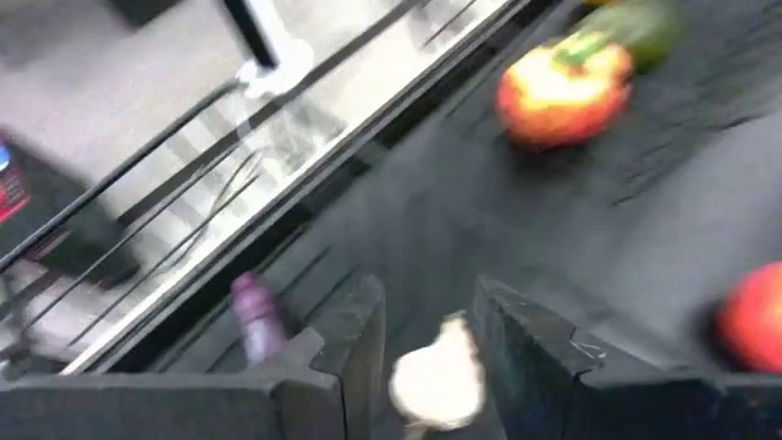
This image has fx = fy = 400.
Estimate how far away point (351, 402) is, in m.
0.065
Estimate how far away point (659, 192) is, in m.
0.285
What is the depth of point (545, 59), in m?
0.276
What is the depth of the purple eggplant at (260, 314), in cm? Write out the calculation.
Real size ≈ 2.7 cm
Edges: (238, 322), (280, 308)
Apparent size = √((280 - 238)² + (322 - 308)²) = 44 px
Depth = focal length × real size / apparent size = 400 × 2.7 / 44 = 24.5 cm
